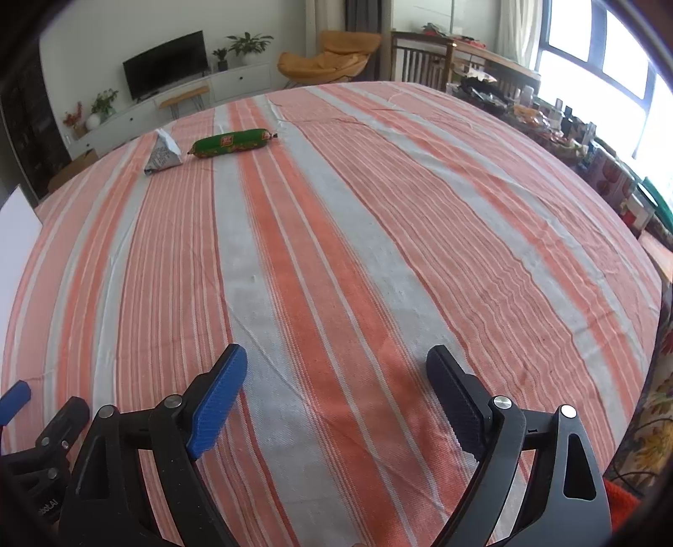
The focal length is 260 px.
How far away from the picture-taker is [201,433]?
0.06m

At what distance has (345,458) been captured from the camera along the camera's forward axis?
0.09 metres

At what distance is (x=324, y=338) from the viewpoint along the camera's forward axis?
4.99 inches

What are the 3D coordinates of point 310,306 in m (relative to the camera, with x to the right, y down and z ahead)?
(-0.012, 0.015, 0.138)

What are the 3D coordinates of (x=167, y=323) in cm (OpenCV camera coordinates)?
(-9.9, 2.7, 13.1)

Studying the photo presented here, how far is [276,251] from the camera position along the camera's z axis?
16.3 cm

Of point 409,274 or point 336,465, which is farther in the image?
point 409,274

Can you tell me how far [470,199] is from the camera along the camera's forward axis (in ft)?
0.64

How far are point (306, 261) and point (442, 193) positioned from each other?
0.436ft

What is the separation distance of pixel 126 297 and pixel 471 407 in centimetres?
20.9

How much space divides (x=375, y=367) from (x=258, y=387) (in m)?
0.06

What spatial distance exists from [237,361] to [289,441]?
0.04 m

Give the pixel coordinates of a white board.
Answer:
(15, 227)

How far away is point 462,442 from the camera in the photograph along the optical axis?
0.220 feet

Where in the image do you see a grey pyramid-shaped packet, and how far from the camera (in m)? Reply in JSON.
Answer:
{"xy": [162, 152], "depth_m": 0.235}

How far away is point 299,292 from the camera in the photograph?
144mm

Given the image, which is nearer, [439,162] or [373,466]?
[373,466]

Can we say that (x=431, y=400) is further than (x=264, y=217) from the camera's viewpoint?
No

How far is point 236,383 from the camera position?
9.7cm
